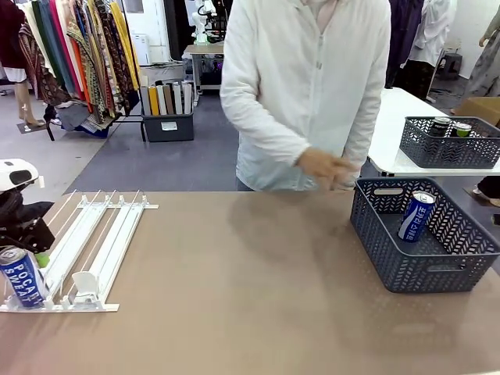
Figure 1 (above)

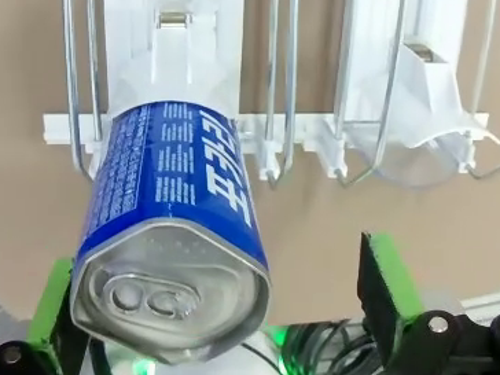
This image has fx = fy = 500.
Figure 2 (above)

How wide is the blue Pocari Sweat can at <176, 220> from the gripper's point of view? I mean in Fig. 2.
approx. 49 millimetres
